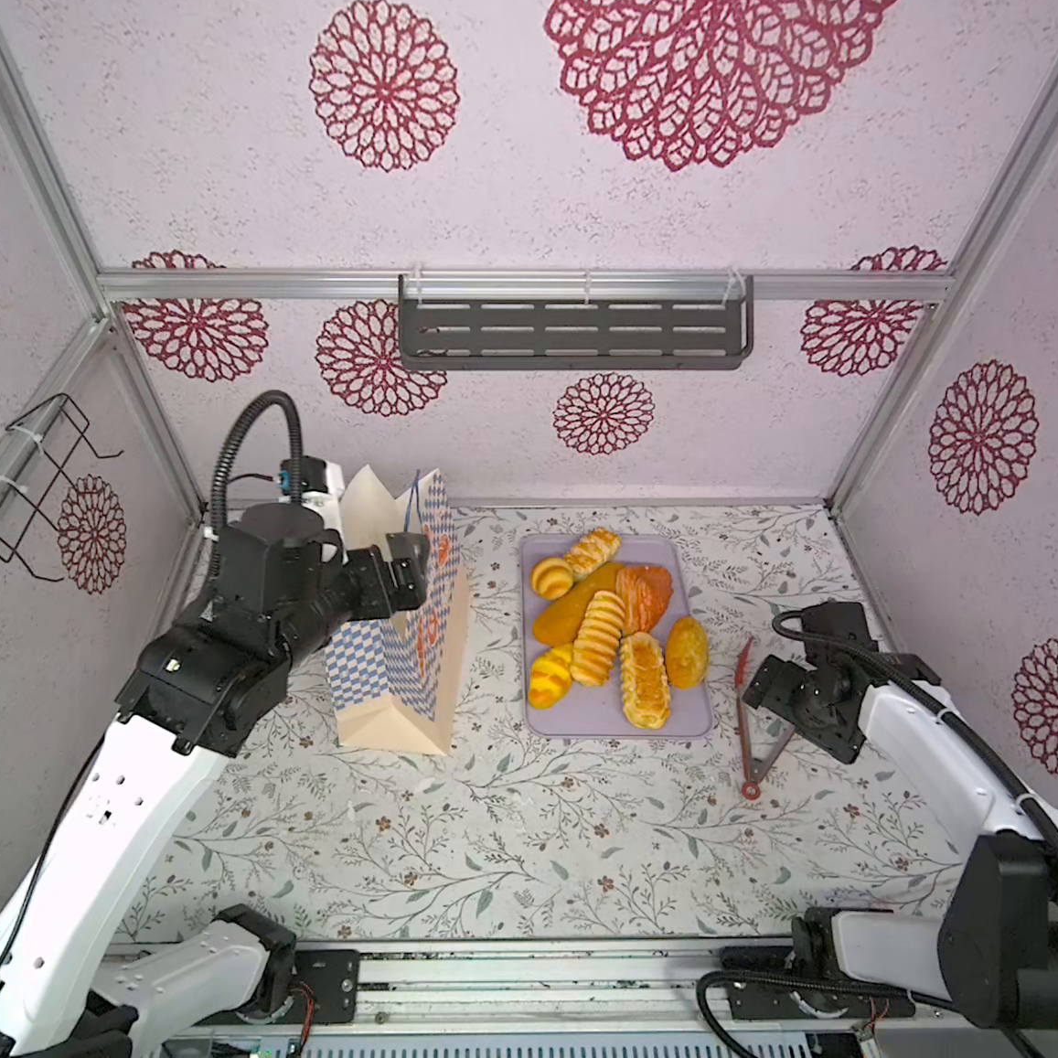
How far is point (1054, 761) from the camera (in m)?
0.818
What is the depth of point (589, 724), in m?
0.944
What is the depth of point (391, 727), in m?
0.921
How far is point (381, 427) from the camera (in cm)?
115.8
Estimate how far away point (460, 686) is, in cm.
100.3
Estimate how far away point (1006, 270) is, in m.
0.898
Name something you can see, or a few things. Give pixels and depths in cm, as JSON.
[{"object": "round golden bun", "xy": [688, 645], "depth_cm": 98.7}, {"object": "striped swirl bread", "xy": [593, 658], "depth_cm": 96.3}, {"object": "oval topped bread", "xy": [646, 689], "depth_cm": 95.0}, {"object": "long orange bread loaf", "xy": [559, 625], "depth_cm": 102.9}, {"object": "lavender tray", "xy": [585, 710], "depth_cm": 96.7}, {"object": "brown croissant", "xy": [646, 591], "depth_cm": 102.8}]
